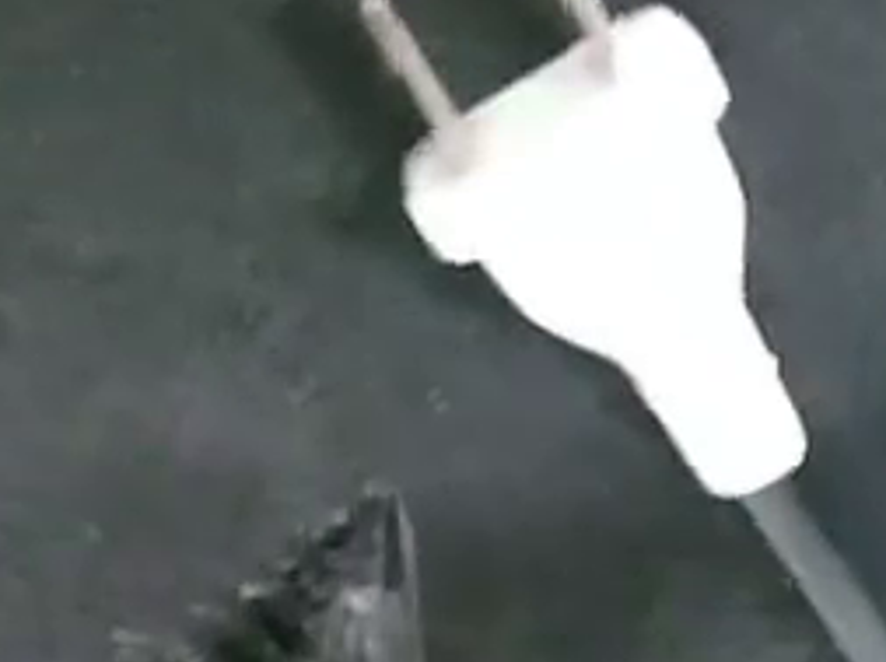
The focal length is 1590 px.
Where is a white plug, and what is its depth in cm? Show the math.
Position in the image: (586, 180)
Edges: (429, 242), (733, 172)
Span in pixels = √((733 - 429)² + (242 - 172)²) = 312 px
Real span ≈ 2.4 cm
Depth = focal length · real span / span in pixels = 1590 · 2.4 / 312 = 12.2 cm
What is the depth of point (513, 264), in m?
0.123
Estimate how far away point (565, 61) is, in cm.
12.1
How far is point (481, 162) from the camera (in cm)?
11.9
